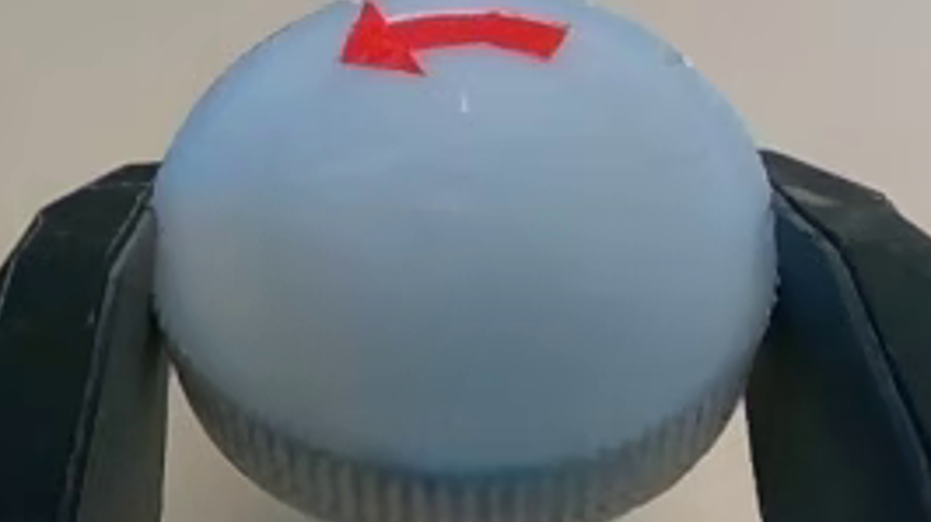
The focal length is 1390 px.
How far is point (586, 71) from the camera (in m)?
0.12
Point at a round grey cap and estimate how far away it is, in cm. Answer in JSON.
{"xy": [467, 229], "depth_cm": 10.9}
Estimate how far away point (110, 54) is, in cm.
47.4
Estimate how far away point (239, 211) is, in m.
0.11
